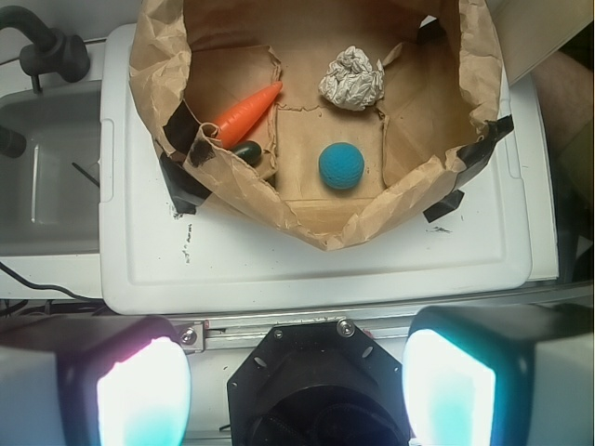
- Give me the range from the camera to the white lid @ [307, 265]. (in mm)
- ~282 mm
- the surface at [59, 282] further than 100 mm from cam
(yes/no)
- Yes
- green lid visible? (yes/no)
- No
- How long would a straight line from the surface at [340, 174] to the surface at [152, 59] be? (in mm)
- ~164 mm
